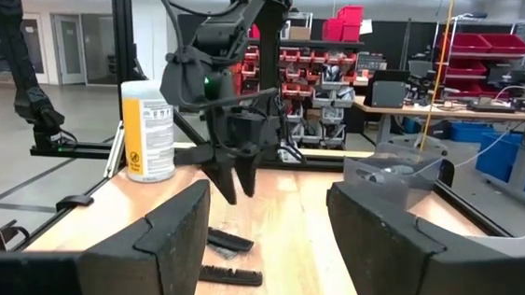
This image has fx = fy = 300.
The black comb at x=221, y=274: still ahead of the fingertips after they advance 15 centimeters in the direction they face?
yep
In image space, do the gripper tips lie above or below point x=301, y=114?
below
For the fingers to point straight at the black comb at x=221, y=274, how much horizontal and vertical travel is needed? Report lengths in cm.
3.5 centimeters left, then 24.7 centimeters down
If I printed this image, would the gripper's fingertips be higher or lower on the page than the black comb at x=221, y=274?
higher
